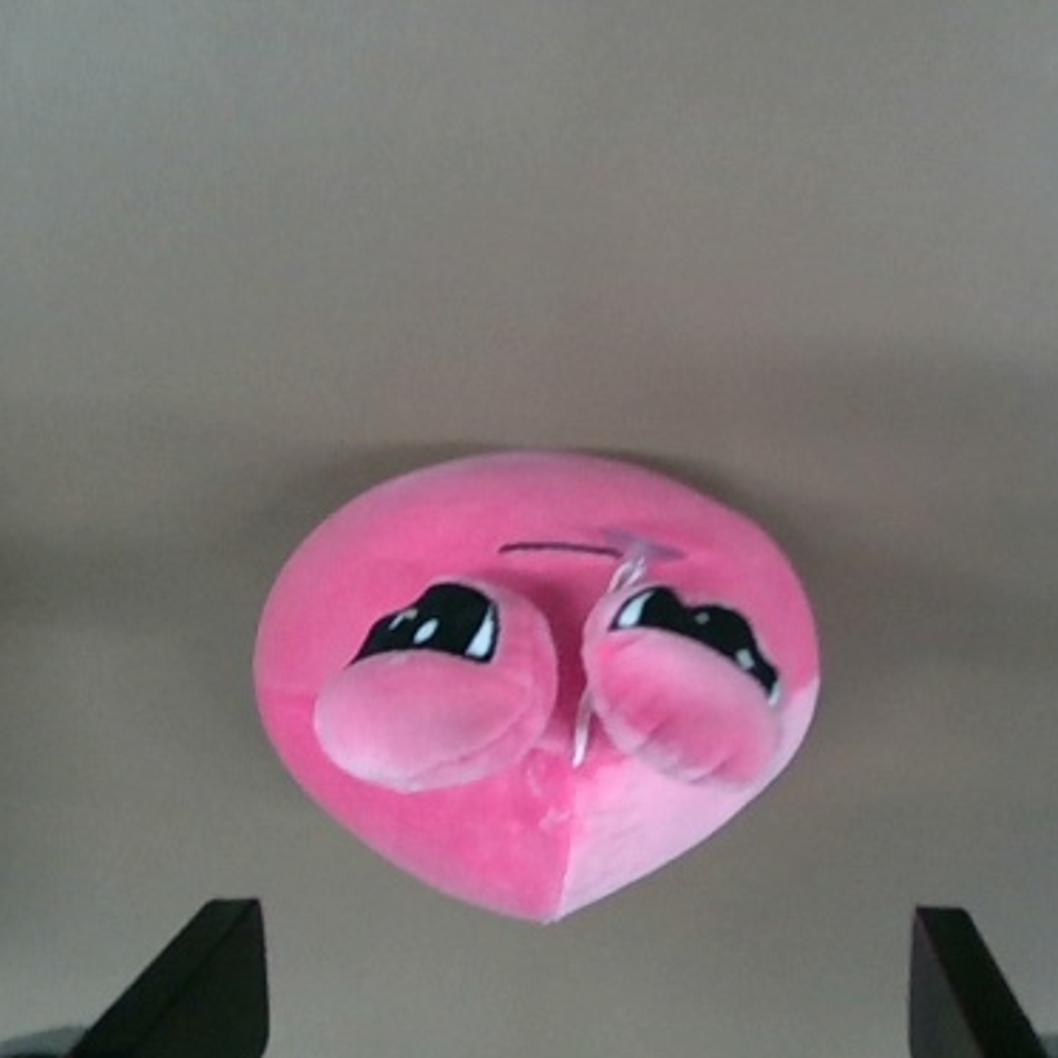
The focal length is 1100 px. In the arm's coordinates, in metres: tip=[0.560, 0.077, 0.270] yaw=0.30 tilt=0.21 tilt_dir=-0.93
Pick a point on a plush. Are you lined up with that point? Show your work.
Plush: pixel (537, 659)
Spot straight below the gripper: (592, 651)
Offset right in the picture ≈ -0.013 m
Offset up in the picture ≈ 0.001 m
Picture right, in the arm's axes = (cos(yaw), sin(yaw)) = (cos(0.30), sin(0.30)) = (0.955, 0.296)
Picture up, in the arm's axes = (-sin(yaw), cos(yaw)) = (-0.296, 0.955)
Move = offset right * picture right + offset up * picture up = -0.013 * (0.955, 0.296) + 0.001 * (-0.296, 0.955) = (-0.013, -0.003) m
New position = tip + move = (0.560, 0.077) + (-0.013, -0.003) = (0.547, 0.074) m
Length of the move = sqrt((-0.013)^2 + (-0.003)^2) = 0.013 m
Lined up (within 0.02 m)? 0.013 < 0.02, so yes
